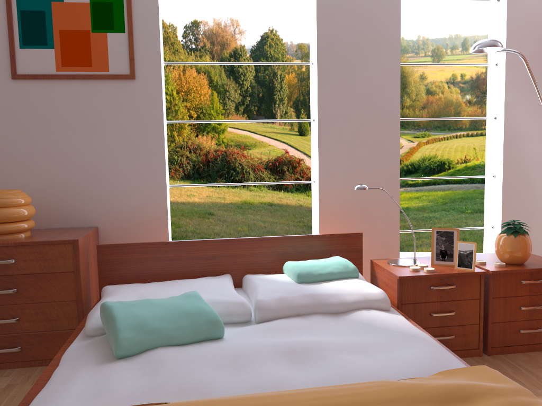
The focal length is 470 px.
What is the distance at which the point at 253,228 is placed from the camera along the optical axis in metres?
4.91

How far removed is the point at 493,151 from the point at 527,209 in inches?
16.9

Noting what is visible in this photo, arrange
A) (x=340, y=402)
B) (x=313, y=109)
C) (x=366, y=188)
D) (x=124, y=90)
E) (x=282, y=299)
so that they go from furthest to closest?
(x=313, y=109)
(x=124, y=90)
(x=366, y=188)
(x=282, y=299)
(x=340, y=402)

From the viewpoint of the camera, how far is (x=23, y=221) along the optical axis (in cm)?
235

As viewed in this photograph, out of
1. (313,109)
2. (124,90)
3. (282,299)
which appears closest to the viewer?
(282,299)

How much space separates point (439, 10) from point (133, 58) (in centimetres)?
337

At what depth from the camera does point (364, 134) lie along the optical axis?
282 cm

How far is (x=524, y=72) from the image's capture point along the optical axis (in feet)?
9.61

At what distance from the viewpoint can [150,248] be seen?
246 cm

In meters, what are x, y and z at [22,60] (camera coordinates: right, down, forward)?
(-1.33, -0.77, 2.52)

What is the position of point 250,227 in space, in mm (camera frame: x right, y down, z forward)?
(-218, 251, 4899)

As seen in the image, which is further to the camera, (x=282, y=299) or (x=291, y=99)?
(x=291, y=99)

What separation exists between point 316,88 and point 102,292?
1.63 meters

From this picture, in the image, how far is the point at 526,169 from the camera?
2991 millimetres

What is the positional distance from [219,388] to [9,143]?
1.93 metres

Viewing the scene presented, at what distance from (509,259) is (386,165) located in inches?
34.6

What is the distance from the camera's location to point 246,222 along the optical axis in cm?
489

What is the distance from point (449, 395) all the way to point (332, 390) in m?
0.31

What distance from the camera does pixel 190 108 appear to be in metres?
4.67

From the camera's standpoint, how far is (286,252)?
2.57 m

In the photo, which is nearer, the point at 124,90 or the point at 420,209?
the point at 124,90

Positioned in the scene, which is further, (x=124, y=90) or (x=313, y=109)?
(x=313, y=109)

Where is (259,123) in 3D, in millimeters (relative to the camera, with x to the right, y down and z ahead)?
(-122, -811, 4810)
